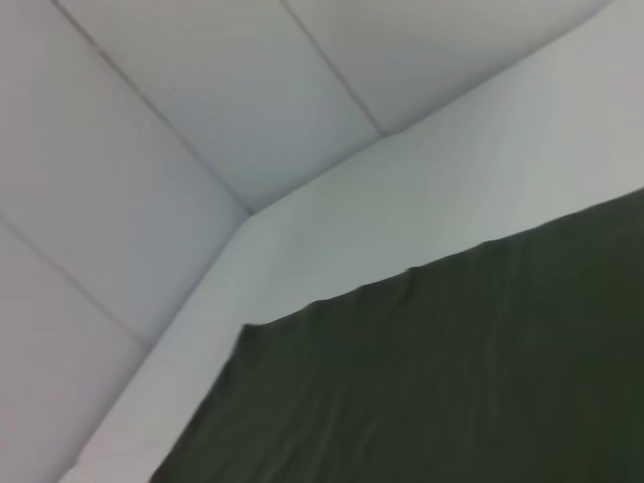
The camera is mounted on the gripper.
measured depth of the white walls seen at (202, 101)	116 centimeters
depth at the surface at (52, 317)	95 centimeters
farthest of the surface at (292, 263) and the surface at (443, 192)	the surface at (292, 263)
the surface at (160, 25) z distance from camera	108 centimeters
